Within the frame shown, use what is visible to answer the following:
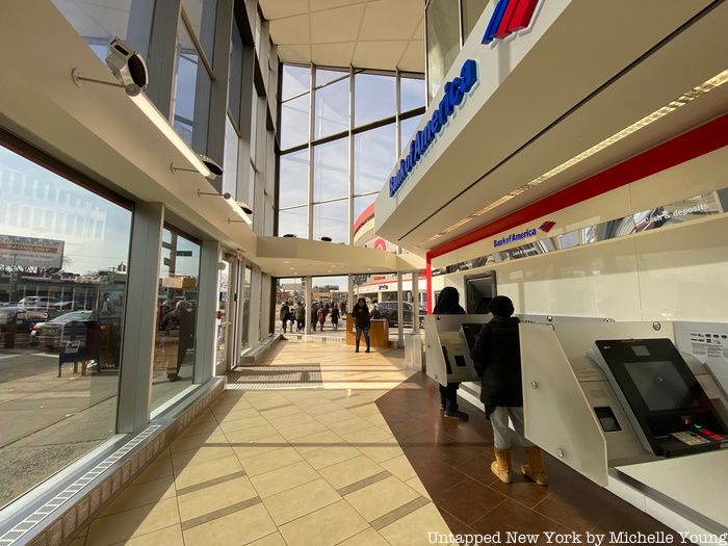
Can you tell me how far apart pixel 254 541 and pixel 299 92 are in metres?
12.7

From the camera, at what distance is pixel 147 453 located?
2654 mm

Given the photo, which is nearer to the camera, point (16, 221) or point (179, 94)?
point (16, 221)

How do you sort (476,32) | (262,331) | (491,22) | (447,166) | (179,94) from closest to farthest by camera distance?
(491,22), (476,32), (447,166), (179,94), (262,331)

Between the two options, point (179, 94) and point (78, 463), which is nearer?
point (78, 463)

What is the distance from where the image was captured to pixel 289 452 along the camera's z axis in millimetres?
2934

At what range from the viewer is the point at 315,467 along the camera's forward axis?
2.66m

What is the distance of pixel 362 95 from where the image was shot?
1104 centimetres

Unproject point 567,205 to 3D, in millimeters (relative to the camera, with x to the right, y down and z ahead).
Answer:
(1974, -656, 3139)

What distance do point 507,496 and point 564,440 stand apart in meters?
0.88

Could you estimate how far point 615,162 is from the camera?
8.50ft

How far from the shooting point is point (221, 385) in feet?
15.6

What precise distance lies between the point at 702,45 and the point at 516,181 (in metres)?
1.67

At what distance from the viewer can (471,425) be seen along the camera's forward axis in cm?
357

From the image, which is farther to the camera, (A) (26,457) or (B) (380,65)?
(B) (380,65)

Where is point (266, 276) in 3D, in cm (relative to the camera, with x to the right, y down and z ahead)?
(-352, 11, 1169)

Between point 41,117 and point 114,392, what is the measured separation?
2.33 m

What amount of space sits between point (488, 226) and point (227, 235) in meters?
3.86

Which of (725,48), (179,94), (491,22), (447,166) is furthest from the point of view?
(179,94)

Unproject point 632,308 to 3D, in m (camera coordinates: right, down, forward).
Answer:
(2.05, 0.27, 2.46)

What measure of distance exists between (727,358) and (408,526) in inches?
80.7

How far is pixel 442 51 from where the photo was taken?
4.00m

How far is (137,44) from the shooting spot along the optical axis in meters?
2.97
